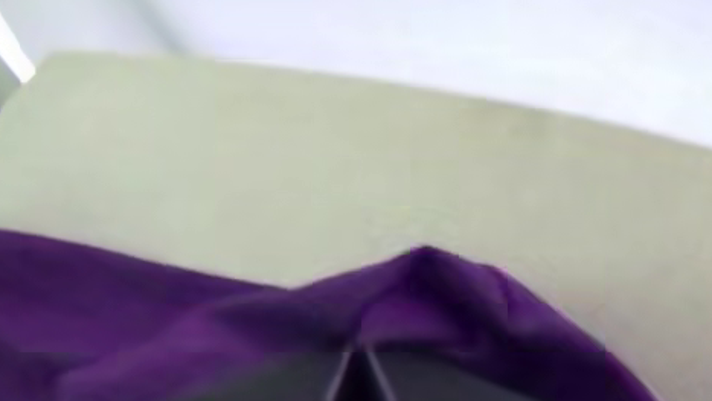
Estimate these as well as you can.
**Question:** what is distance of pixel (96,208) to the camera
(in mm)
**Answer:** The depth is 321 millimetres.

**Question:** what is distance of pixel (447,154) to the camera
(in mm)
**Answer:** The depth is 244 millimetres.

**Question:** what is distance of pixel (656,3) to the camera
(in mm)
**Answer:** The depth is 249 millimetres.

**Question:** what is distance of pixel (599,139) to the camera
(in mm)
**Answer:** The depth is 219 millimetres.

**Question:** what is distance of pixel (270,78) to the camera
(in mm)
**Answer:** The depth is 336 millimetres.

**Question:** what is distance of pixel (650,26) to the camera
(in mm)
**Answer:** The depth is 263 millimetres.

